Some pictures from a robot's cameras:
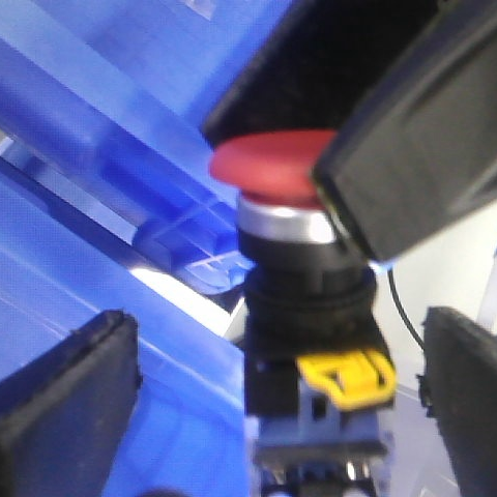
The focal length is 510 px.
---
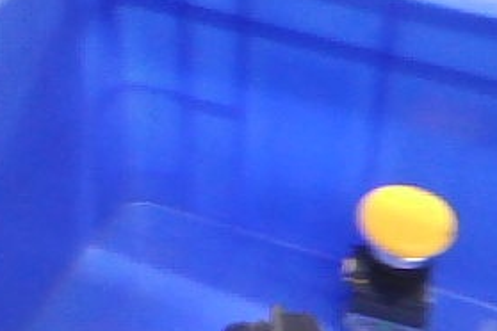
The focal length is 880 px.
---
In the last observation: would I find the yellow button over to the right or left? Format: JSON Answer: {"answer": "right"}
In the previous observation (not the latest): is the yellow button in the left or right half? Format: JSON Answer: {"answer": "right"}
